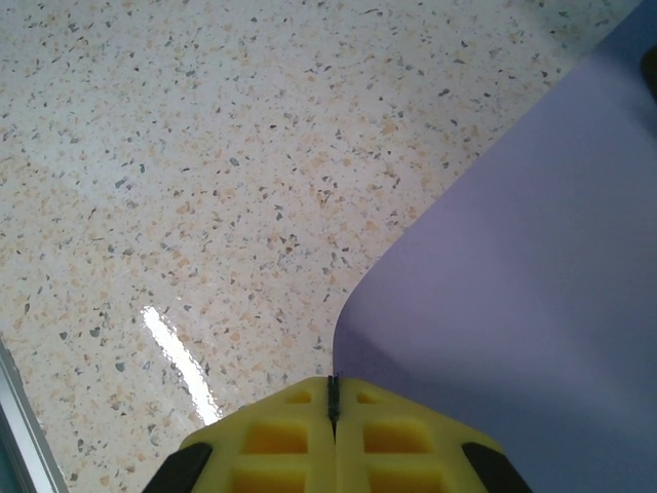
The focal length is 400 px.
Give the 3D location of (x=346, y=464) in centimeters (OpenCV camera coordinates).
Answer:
(0.2, 3.1, 5.8)

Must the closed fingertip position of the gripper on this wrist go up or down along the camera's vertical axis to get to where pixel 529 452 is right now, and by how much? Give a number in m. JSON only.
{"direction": "down", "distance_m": 0.022}

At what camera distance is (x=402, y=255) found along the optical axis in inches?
4.96

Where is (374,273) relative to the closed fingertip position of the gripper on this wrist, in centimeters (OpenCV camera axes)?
(1.3, -2.7, 3.9)

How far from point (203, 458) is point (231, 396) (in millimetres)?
77

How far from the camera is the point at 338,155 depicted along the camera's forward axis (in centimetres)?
14.8

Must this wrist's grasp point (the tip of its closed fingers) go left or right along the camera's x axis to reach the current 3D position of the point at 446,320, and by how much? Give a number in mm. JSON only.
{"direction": "right", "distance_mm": 33}

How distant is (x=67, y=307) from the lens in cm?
14.9

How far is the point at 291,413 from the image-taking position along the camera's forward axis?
0.072m

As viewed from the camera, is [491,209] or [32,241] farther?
[32,241]

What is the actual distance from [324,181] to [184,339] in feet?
0.245

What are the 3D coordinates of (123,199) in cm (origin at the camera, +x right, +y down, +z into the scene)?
(-8.1, -2.0, 15.7)

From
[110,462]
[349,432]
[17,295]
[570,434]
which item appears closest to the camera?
[349,432]

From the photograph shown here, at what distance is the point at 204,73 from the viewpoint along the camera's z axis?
0.166 m

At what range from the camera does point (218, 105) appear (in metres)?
0.161

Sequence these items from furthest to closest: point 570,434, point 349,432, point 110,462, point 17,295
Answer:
point 17,295 → point 110,462 → point 570,434 → point 349,432

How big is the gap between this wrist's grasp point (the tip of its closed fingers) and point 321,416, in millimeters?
22

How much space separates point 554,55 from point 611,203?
2.48 inches

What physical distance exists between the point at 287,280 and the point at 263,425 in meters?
0.072

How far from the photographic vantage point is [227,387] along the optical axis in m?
0.133

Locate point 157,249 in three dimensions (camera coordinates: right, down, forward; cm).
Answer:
(-6.4, -0.1, 15.0)

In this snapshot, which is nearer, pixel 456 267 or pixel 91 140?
pixel 456 267

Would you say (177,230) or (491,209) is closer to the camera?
(491,209)

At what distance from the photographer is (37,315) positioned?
15.0cm

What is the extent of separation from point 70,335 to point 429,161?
145mm

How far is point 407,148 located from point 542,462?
106 mm

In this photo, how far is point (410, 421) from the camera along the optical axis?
7.0 cm
